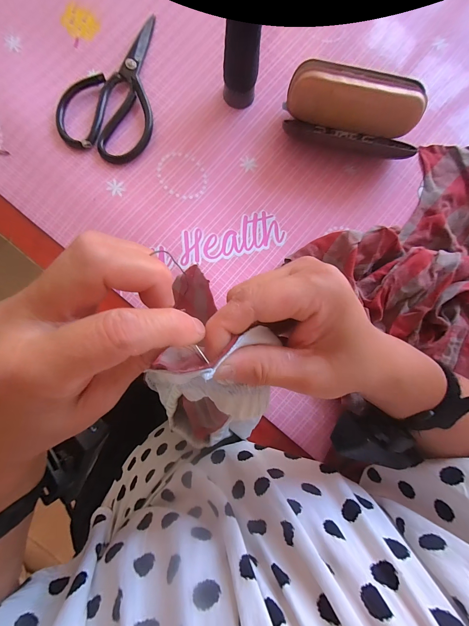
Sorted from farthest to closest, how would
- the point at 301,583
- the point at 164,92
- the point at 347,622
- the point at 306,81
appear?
the point at 164,92 > the point at 306,81 > the point at 301,583 > the point at 347,622

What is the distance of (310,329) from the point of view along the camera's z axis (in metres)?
0.14

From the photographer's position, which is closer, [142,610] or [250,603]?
[250,603]

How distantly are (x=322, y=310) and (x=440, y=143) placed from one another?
1.240 ft

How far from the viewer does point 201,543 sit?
8.06 inches

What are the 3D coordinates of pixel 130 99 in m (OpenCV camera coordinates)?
(-0.127, -0.261, 0.334)

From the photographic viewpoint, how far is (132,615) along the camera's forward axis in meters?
0.17

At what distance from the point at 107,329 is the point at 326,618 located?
193 millimetres

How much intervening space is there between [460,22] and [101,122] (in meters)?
0.49

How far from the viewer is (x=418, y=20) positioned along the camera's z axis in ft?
1.18

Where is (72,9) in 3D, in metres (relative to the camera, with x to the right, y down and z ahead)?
(-0.203, -0.379, 0.341)

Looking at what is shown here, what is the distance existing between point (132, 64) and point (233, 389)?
0.41 metres

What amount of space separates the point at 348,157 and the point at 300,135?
0.224 feet

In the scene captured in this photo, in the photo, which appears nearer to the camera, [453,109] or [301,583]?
[301,583]

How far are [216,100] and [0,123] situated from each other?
259mm

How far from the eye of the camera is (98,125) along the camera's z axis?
327 mm

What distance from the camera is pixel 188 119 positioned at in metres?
0.34

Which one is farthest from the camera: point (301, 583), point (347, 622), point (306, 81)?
point (306, 81)

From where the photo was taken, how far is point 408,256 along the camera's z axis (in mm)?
291

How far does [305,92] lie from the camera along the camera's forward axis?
30.9 centimetres

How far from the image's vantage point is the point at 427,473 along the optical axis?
0.24m

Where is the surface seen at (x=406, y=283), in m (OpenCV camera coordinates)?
(0.181, -0.031, 0.288)
